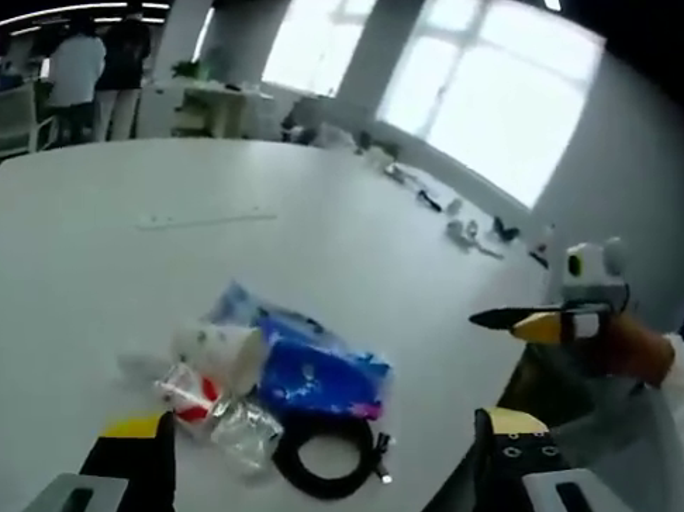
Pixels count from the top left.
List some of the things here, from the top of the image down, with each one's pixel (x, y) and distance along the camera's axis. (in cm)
1. green potted plant: [196, 69]; 249.4 cm
2. white paper cup: [232, 356]; 26.0 cm
3. blue plastic packet: [308, 367]; 31.0 cm
4. black coiled cable: [299, 428]; 29.2 cm
5. clear plastic wrapper: [248, 433]; 24.8 cm

